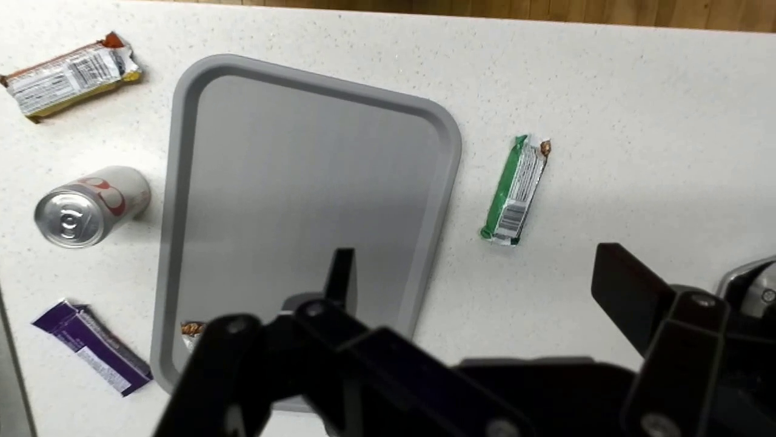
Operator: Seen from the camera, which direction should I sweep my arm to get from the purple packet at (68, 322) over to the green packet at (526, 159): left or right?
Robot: Right
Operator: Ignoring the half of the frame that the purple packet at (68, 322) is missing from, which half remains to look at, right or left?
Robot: Left
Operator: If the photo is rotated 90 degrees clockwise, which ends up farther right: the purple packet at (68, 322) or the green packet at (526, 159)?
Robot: The green packet
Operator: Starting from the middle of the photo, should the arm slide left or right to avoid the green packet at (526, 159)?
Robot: Left
